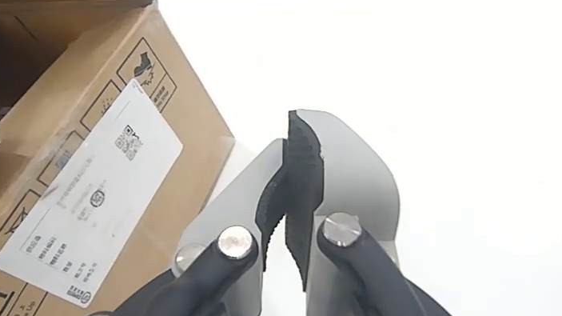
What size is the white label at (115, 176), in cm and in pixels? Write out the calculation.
Physical span: about 12.4 cm
Edge pixels: (37, 286), (161, 114)
Span in pixels = sqrt((161 - 37)^2 + (286 - 114)^2) = 212 px
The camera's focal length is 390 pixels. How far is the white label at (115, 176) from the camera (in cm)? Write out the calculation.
Depth = focal length * physical span / span in pixels = 390 * 12.4 / 212 = 22.8 cm
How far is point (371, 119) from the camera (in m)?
0.358
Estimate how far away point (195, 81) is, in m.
0.299
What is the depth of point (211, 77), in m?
0.448
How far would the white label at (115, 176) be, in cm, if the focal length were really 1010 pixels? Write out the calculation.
Depth = focal length * physical span / span in pixels = 1010 * 12.4 / 212 = 59.1 cm
